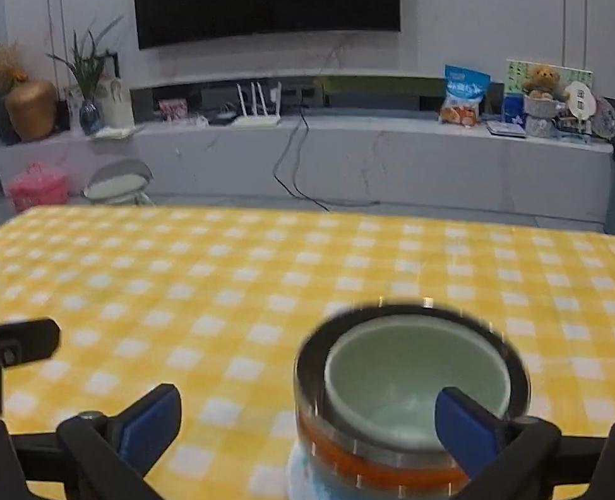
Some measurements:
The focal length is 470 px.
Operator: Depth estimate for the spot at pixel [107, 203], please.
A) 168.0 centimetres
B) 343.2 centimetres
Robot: A
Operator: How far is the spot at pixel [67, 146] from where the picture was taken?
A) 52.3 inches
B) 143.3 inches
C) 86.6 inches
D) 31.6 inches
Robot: C
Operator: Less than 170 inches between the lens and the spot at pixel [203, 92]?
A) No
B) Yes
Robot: B
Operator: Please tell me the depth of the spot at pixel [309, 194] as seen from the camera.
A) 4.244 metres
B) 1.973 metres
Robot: B
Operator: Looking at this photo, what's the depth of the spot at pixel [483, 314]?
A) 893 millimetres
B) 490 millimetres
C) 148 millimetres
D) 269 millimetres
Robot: B
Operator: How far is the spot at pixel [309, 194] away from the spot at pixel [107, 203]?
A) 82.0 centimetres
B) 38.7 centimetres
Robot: A
